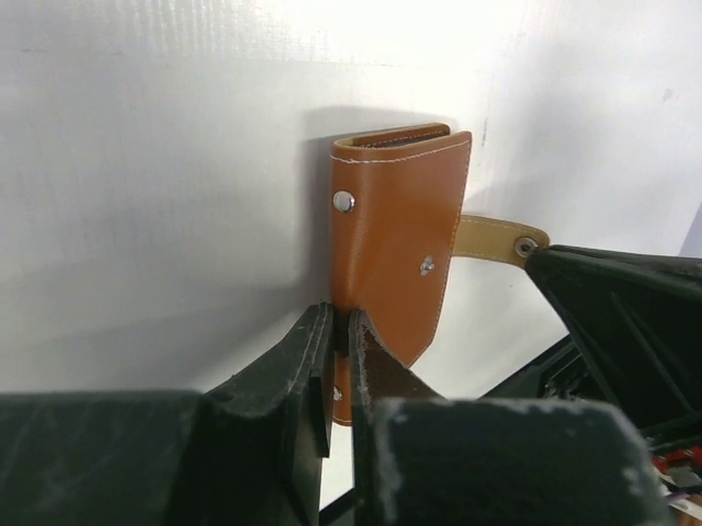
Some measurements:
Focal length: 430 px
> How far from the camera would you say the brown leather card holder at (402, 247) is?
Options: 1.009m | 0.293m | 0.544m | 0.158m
0.158m
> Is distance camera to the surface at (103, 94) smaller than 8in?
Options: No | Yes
Yes
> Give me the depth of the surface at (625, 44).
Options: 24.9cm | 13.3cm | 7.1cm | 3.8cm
24.9cm
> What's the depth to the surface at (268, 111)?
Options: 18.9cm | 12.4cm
12.4cm
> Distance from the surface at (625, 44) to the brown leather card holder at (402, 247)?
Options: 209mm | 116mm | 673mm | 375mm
209mm
